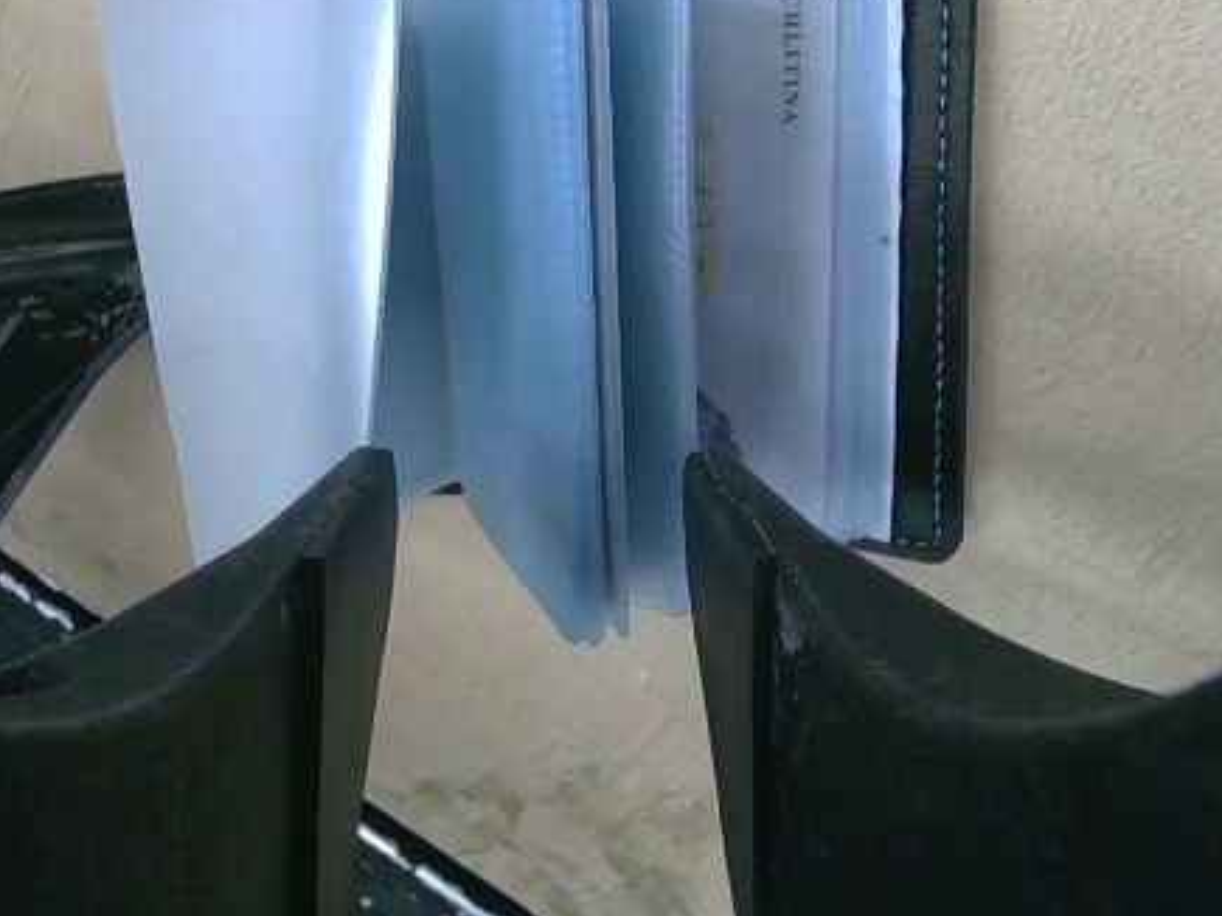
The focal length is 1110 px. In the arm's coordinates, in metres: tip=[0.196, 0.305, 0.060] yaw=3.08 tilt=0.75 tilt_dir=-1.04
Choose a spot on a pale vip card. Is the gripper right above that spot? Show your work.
Pale vip card: at (762, 9)
Where the gripper would land: (543, 468)
Gap right in the image: about 0.016 m
Gap up in the image: about 0.060 m
Image right, in the arm's axes = (cos(yaw), sin(yaw)) = (cos(3.08), sin(3.08)) = (-0.998, 0.062)
Image up, in the arm's axes = (-sin(yaw), cos(yaw)) = (-0.062, -0.998)
Move = gap right * image right + gap up * image up = 0.016 * (-0.998, 0.062) + 0.060 * (-0.062, -0.998) = (-0.020, -0.059) m
Goal = tip + move = (0.196, 0.305) + (-0.020, -0.059) = (0.176, 0.246) m
Distance to move = sqrt((-0.020)^2 + (-0.059)^2) = 0.062 m
Lined up (within 0.02 m)? 0.062 >= 0.02, so no
